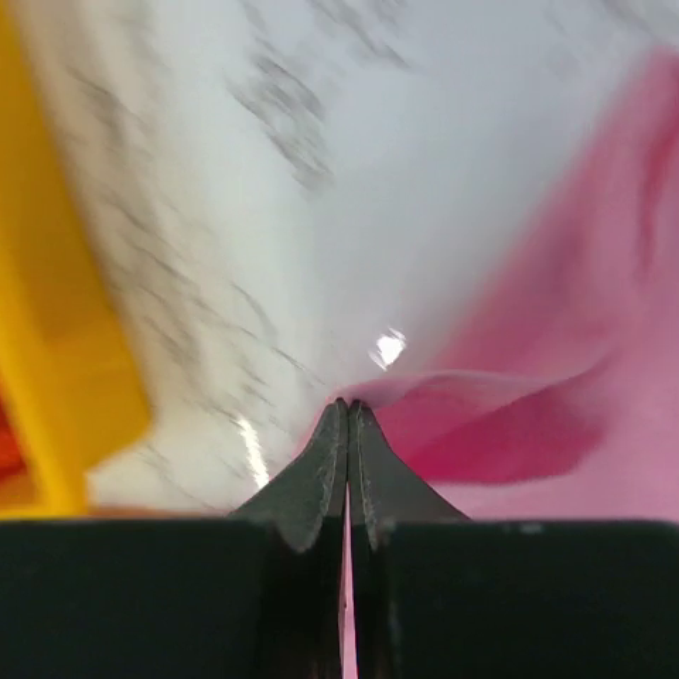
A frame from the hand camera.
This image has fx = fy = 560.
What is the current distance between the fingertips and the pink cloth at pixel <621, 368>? My estimate: 3.1 inches.
